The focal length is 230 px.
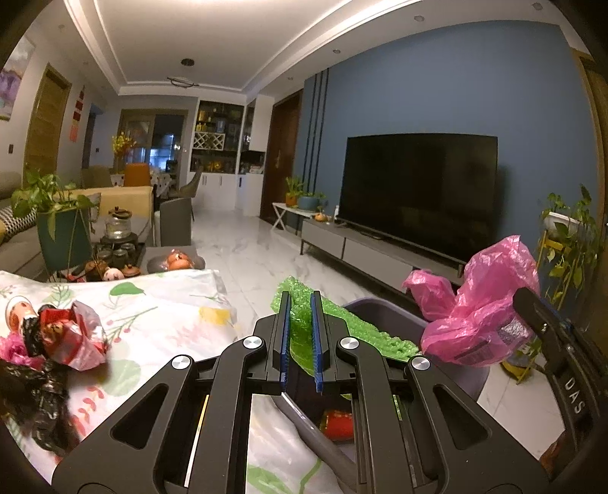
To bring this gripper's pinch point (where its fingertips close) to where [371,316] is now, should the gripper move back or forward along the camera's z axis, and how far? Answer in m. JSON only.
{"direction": "forward", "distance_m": 0.210}

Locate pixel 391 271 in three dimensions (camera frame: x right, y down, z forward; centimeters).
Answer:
(58.0, 18.3, 141.5)

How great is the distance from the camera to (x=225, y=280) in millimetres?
1686

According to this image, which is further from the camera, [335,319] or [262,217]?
[262,217]

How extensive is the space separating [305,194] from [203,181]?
2.715 metres

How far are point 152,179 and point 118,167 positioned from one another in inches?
65.00

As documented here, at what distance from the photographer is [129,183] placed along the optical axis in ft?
7.329

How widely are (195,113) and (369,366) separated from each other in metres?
5.185

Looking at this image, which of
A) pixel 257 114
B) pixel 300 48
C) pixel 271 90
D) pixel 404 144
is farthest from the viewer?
pixel 257 114

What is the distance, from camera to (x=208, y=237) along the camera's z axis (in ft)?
8.965

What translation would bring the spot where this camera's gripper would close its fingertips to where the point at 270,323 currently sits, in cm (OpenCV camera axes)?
(-1.3, -0.1, -3.7)

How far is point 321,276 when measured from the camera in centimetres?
194.3

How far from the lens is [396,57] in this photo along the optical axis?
1545 millimetres

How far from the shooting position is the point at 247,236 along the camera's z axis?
2.970 meters

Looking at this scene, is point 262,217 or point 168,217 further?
point 262,217

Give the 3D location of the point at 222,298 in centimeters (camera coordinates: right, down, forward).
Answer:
(-14.6, 10.0, 39.8)

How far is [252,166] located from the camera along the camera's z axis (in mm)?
4345

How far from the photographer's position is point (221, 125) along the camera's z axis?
421.0cm

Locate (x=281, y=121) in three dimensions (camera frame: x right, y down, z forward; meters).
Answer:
(-0.370, -2.174, 3.730)

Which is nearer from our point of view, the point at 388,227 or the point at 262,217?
the point at 388,227

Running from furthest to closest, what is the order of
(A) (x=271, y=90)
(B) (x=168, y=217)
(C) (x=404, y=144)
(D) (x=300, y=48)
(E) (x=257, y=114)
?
(E) (x=257, y=114), (A) (x=271, y=90), (D) (x=300, y=48), (B) (x=168, y=217), (C) (x=404, y=144)

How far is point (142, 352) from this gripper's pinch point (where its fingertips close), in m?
0.223

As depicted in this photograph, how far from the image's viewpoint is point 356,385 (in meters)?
0.065

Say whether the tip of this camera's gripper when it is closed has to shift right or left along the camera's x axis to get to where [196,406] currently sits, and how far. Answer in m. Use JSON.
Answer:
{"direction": "left", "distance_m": 0.035}

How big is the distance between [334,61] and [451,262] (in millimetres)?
2684

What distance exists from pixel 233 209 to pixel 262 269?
3117mm

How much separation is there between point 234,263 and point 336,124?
6.217ft
